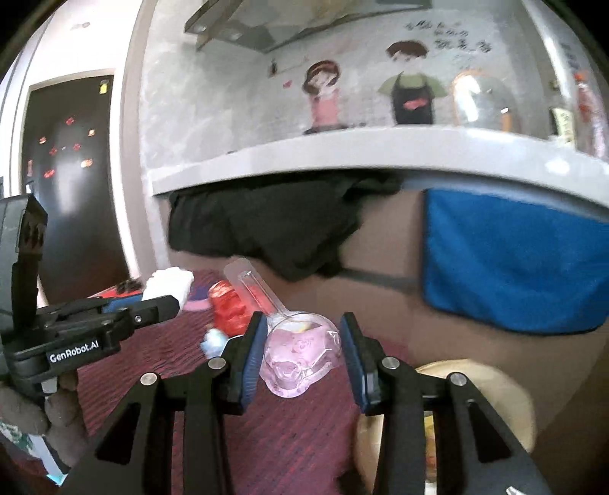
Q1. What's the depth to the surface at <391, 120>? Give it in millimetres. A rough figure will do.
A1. ~719 millimetres.

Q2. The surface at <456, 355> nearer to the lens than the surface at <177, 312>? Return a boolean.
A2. False

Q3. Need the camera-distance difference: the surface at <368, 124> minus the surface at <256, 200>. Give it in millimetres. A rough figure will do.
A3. ~359 millimetres.

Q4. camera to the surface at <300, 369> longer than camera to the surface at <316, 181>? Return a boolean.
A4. False

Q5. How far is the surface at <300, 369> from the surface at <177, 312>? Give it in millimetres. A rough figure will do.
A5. ~112 millimetres.

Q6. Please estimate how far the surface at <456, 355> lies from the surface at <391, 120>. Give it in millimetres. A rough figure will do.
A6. ~801 millimetres.

